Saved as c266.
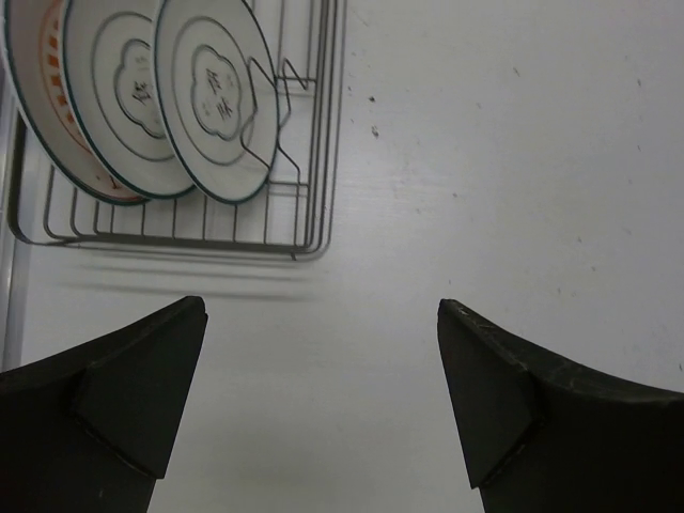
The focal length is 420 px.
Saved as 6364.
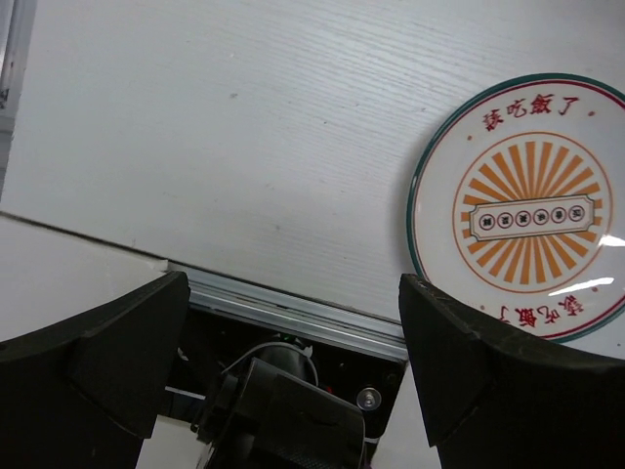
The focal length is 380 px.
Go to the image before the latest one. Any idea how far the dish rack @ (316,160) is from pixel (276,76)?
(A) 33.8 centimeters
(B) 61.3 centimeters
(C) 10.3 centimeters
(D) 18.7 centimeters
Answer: C
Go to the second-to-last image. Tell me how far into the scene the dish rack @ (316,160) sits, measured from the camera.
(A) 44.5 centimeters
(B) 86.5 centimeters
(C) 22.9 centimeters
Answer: A
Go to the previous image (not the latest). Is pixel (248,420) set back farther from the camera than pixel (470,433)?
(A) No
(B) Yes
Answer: B
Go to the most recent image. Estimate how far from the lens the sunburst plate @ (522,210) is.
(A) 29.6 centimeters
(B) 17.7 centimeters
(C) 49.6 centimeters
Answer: A
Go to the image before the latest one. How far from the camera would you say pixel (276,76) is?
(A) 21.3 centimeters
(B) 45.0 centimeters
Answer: B
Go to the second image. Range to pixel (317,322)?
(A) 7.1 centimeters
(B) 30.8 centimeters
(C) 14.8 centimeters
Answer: B
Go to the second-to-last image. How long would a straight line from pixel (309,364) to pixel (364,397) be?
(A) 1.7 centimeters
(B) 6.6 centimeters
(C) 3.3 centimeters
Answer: B
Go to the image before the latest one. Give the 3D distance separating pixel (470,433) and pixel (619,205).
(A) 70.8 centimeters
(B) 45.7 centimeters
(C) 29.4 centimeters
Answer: B
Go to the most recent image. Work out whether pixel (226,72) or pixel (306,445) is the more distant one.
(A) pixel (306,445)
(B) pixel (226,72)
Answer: B
